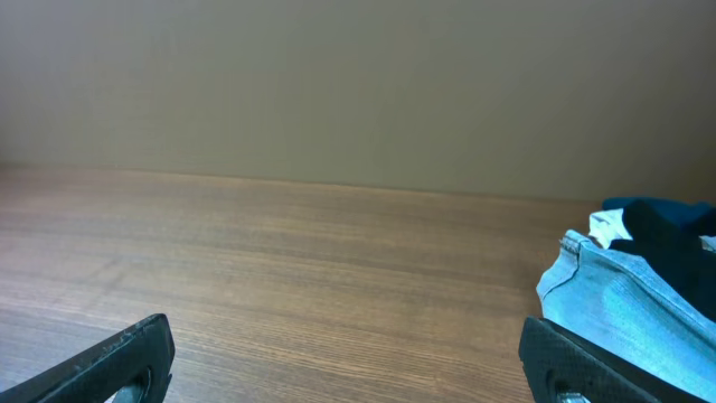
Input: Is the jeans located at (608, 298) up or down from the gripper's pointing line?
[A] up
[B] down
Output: [B] down
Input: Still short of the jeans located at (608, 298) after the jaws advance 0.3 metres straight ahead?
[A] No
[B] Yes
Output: [A] No
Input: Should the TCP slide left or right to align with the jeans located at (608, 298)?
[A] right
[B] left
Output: [A] right
